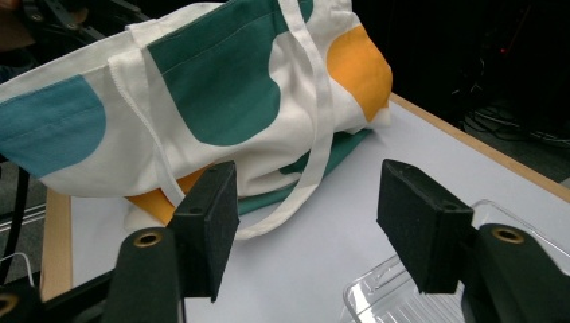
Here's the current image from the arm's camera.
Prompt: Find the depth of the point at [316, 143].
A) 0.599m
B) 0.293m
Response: B)

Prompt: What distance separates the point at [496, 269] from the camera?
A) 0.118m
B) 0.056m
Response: B)

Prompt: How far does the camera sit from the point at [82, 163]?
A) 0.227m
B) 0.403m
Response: A)

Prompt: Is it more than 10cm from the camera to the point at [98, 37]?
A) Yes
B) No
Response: A)

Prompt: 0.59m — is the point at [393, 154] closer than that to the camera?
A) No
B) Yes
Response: B)

